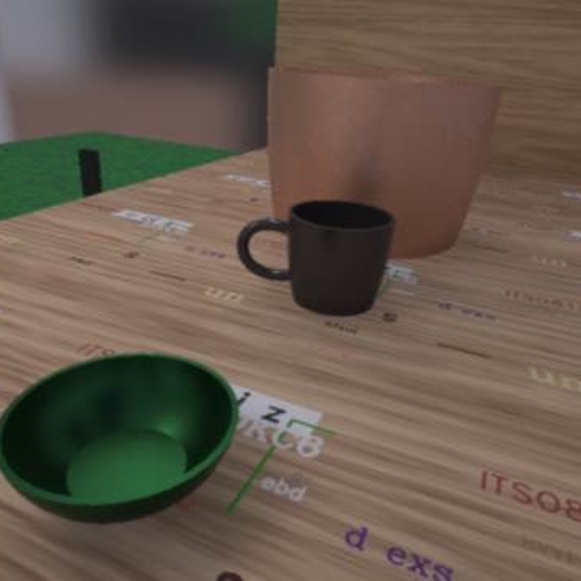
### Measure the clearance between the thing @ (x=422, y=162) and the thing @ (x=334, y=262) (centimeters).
About 5.3 centimetres.

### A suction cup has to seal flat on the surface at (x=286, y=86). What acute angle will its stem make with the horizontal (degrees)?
About 0 deg.

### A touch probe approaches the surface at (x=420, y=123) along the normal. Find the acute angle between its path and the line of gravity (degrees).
About 89 deg.

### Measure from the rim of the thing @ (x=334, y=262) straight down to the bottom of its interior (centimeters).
About 6.5 centimetres.

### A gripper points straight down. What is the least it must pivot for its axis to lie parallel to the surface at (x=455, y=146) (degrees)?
About 3 deg.

